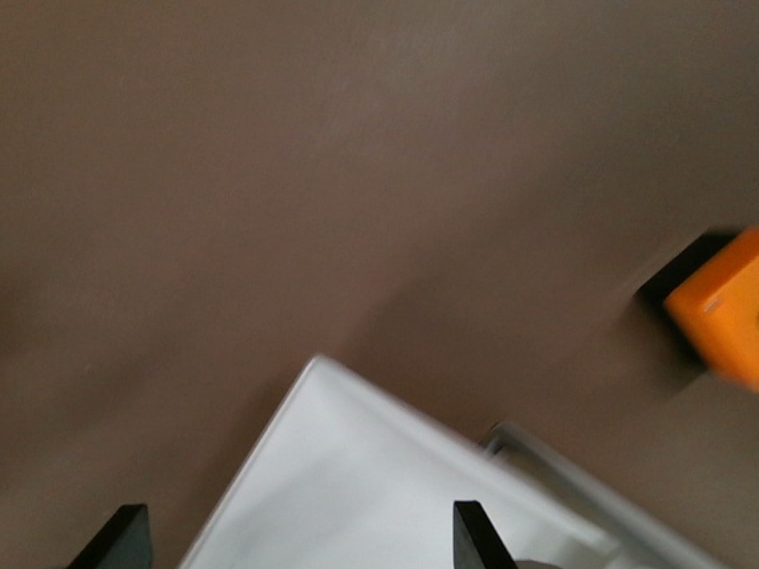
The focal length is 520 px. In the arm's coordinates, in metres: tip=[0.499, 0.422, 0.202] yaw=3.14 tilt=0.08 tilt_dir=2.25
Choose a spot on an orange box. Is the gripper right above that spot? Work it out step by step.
Orange box: at (712, 306)
Spot straight below the gripper: (301, 390)
Gap right in the picture ≈ 0.259 m
Gap up in the picture ≈ 0.037 m
Picture right, in the arm's axes = (cos(yaw), sin(yaw)) = (cos(3.14), sin(3.14)) = (-1.000, 0.002)
Picture up, in the arm's axes = (-sin(yaw), cos(yaw)) = (-0.002, -1.000)
Move = gap right × picture right + gap up × picture up = 0.259 × (-1.000, 0.002) + 0.037 × (-0.002, -1.000) = (-0.259, -0.036) m
New position = tip + move = (0.499, 0.422) + (-0.259, -0.036) = (0.240, 0.386) m
Length of the move = √((-0.259)² + (-0.036)²) = 0.261 m
Lined up (within 0.02 m)? 0.261 ≥ 0.02, so no
